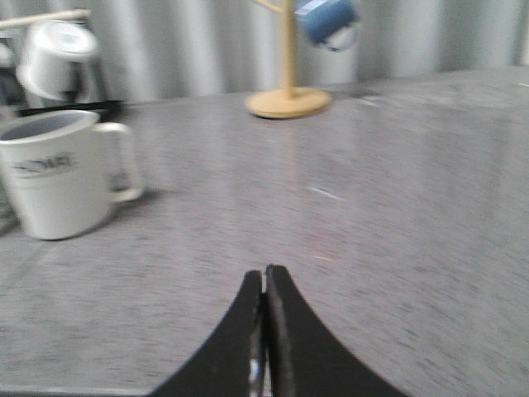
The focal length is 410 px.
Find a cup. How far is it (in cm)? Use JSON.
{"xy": [52, 161], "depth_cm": 33.3}
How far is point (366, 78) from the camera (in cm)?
76.1
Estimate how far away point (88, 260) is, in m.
0.331
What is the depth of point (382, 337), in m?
0.228
